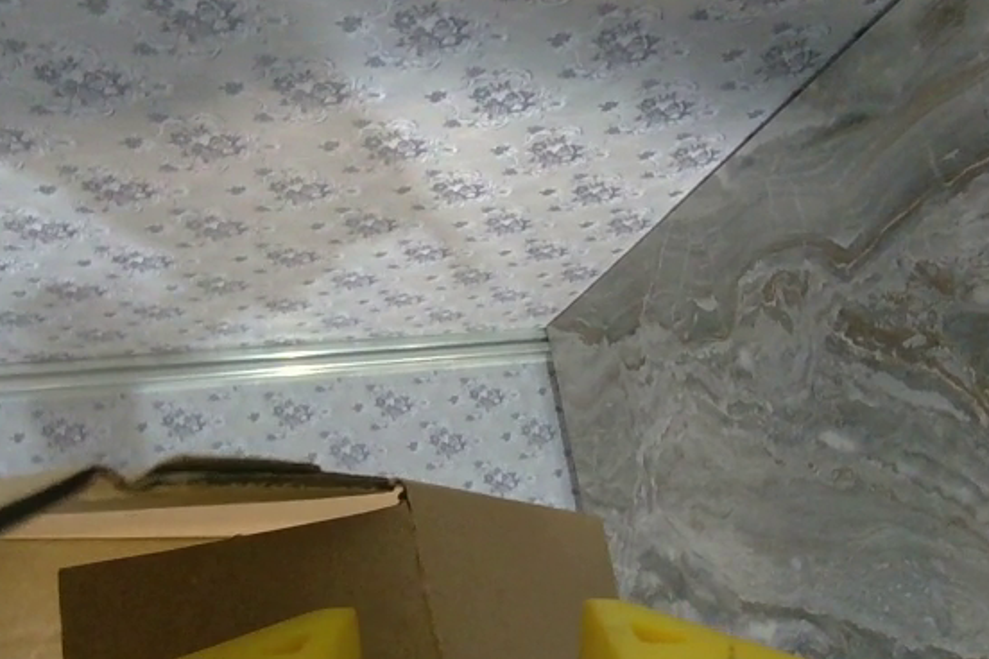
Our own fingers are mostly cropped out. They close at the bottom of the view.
The remaining forward travel before the fingers are even with the brown cardboard @ (466,586) is 0.019 metres.
The depth of the box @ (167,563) is 0.115 metres.
To center on the box, the arm must translate left.
